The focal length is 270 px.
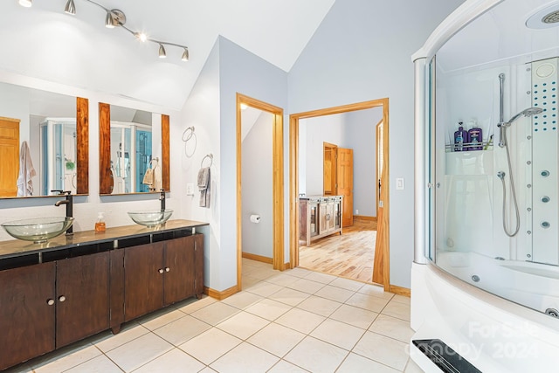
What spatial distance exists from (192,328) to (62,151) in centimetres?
183

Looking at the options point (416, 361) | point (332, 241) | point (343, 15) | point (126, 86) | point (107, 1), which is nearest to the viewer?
point (416, 361)

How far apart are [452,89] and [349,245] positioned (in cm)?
337

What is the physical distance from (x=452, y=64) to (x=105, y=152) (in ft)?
10.5

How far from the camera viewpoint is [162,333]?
2.17 metres

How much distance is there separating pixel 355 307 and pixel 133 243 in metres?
2.10

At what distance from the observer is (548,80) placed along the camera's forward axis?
2238 mm

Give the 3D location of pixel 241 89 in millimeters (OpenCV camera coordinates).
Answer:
(-421, -1074, 3035)

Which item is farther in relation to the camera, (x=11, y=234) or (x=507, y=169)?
(x=507, y=169)

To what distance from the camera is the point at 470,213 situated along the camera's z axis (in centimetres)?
246

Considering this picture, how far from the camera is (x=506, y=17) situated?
1.96 metres

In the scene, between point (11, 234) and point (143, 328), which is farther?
point (143, 328)

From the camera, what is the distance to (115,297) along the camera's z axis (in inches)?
84.0

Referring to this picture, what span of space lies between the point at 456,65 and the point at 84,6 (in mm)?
3012

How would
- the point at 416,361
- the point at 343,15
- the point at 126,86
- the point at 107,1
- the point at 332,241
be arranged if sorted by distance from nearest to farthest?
1. the point at 416,361
2. the point at 107,1
3. the point at 126,86
4. the point at 343,15
5. the point at 332,241

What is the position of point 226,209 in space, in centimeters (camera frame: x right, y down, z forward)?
(-55, 24, 287)

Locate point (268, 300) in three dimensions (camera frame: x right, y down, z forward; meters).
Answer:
(-0.11, 1.15, 2.77)

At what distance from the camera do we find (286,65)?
3611 millimetres

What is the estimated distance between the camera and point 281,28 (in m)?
3.19

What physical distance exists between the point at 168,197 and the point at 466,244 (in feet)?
9.85

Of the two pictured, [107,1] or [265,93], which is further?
[265,93]

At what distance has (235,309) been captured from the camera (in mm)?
2557

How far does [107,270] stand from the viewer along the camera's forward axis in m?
2.09
